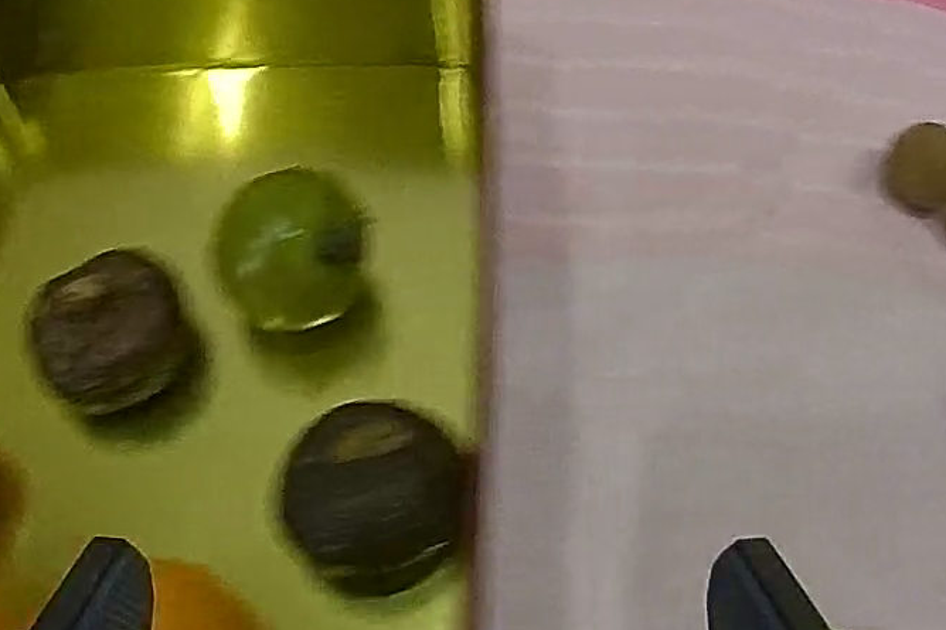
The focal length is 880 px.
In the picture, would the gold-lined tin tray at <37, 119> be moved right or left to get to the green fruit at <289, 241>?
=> Right
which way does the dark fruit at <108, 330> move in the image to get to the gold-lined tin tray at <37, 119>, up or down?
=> Up
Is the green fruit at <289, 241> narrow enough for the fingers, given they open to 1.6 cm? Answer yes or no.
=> No
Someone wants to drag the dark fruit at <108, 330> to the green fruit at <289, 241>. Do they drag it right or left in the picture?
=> Right
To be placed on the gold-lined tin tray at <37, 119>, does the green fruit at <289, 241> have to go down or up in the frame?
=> Up
